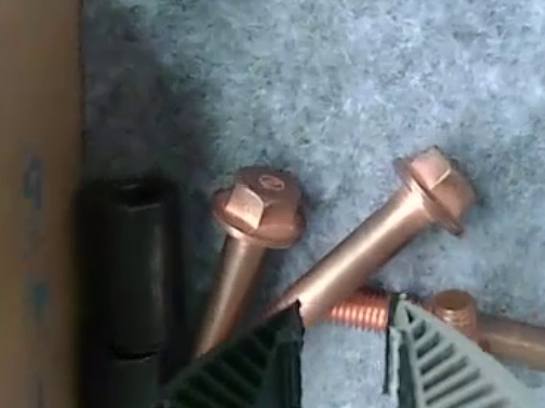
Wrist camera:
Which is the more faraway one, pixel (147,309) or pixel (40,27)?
pixel (147,309)

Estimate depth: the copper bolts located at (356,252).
5.3 in

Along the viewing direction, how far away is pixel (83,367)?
6.1 in

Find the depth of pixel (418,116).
5.4 in

